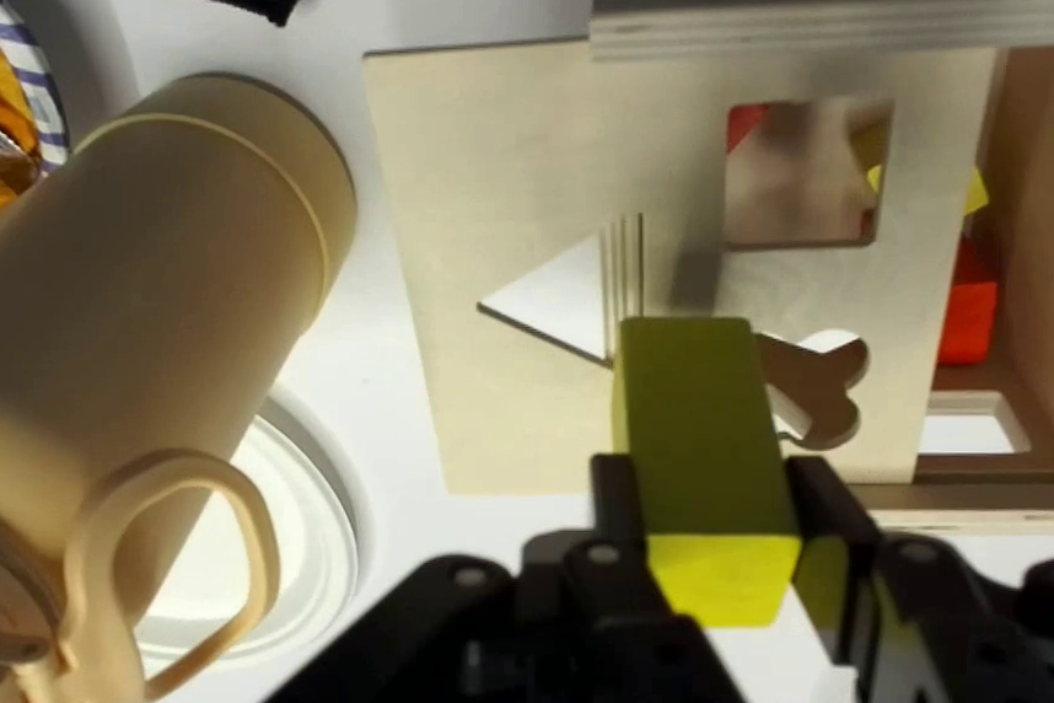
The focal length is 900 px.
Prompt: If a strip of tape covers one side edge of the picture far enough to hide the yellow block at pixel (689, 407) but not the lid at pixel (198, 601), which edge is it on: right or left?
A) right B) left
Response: A) right

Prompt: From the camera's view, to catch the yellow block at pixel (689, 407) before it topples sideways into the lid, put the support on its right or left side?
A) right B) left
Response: B) left

